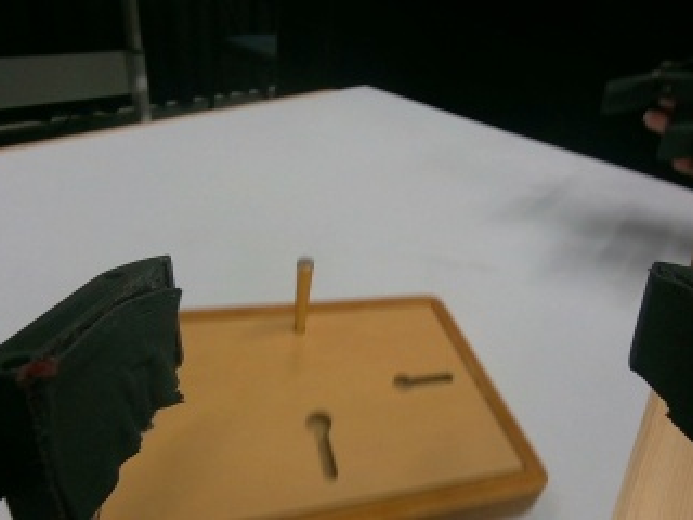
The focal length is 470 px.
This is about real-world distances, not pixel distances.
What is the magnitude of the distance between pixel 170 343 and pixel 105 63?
194.9cm

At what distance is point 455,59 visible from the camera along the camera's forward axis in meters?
0.858

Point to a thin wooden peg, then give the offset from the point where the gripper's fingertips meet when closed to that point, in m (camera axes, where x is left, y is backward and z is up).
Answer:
(304, 293), offset (0.033, -0.108, -0.008)

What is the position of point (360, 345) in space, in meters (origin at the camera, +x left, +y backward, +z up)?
(-0.007, -0.232, -0.042)

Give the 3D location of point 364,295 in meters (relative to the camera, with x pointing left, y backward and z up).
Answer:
(-0.012, -0.300, -0.023)

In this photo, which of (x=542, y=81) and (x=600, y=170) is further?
(x=542, y=81)

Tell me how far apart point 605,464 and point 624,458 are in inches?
0.47

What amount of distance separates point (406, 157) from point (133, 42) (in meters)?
1.541

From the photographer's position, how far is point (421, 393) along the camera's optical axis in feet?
0.692

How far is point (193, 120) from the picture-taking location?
0.530 m

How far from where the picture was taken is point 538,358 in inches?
10.60

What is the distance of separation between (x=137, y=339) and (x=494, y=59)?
2.831ft

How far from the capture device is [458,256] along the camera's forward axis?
35.3cm

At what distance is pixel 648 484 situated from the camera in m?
0.209

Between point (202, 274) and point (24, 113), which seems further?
point (24, 113)

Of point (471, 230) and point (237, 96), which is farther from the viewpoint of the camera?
point (237, 96)

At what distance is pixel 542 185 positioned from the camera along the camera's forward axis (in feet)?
1.607

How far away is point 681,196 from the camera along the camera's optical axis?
1.687 ft
